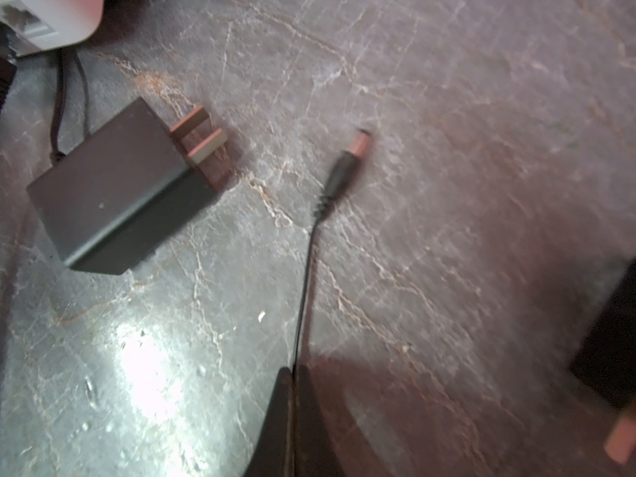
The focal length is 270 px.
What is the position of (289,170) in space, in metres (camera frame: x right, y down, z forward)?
(-0.012, -0.026, 0.110)

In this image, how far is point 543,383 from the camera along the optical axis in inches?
4.12

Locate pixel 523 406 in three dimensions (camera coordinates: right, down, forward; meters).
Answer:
(0.070, 0.054, 0.103)

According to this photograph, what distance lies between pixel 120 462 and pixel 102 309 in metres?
0.053

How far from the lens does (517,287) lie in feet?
0.357

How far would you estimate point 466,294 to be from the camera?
0.352ft

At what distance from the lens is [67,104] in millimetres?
109

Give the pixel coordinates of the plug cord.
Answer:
(304, 284)

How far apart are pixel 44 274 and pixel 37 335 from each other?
0.023 metres

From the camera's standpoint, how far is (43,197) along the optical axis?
0.078 m

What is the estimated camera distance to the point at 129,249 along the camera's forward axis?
0.088 metres

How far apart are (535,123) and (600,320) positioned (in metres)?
0.072

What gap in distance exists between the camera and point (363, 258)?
107mm

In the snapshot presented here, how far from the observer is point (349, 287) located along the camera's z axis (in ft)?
0.345
